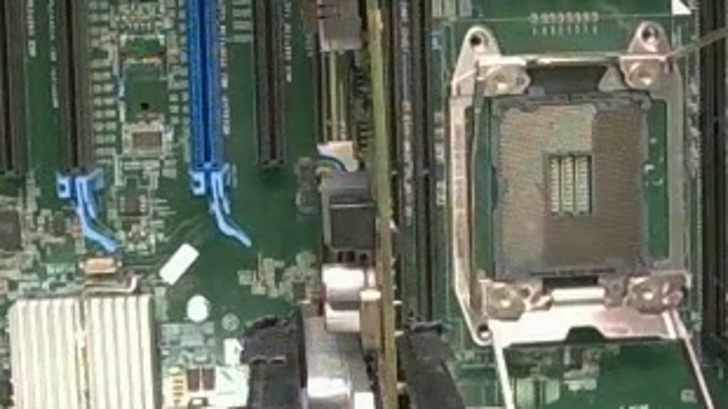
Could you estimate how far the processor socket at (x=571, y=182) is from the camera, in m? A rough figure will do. 0.30
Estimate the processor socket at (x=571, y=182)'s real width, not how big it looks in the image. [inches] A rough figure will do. 3
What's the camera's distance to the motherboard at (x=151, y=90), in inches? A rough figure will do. 12
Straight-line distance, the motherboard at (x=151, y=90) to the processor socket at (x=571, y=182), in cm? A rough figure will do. 14
